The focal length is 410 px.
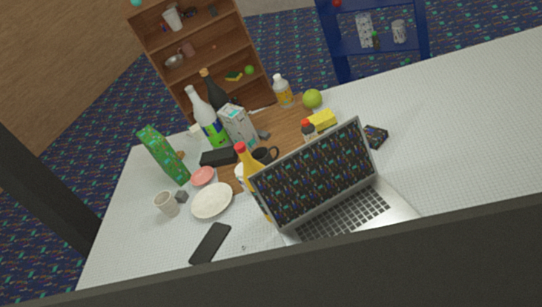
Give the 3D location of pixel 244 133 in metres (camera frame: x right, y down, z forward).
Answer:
(-0.099, -0.073, 1.505)

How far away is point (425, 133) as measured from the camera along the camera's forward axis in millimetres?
1301

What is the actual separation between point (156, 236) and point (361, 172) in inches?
28.87

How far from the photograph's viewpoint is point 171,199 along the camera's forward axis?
140.3cm

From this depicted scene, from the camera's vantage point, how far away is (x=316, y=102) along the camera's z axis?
5.129 ft

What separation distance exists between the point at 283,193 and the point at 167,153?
1.714 ft

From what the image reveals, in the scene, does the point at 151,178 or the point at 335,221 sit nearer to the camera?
the point at 335,221

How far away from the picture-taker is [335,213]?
118.4 cm

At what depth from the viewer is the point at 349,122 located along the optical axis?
44.52 inches

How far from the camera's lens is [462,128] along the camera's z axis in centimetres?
126.0

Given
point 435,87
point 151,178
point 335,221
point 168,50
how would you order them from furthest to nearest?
point 168,50 > point 151,178 > point 435,87 > point 335,221

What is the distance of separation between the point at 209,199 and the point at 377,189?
588 mm

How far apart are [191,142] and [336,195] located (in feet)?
2.543

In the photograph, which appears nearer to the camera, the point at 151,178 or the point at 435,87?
the point at 435,87

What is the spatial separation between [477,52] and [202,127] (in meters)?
1.063

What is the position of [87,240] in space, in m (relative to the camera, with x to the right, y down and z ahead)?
(-1.111, 0.529, 2.479)

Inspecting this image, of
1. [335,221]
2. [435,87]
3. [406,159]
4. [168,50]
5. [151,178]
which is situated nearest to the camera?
[335,221]

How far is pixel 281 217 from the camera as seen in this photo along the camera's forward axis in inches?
47.00

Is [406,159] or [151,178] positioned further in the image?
[151,178]

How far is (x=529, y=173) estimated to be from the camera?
1066 mm

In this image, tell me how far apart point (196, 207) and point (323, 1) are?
69.29 inches

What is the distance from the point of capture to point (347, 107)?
153.9 cm

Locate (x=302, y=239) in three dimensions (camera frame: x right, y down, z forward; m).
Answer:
(0.091, 0.246, 1.160)
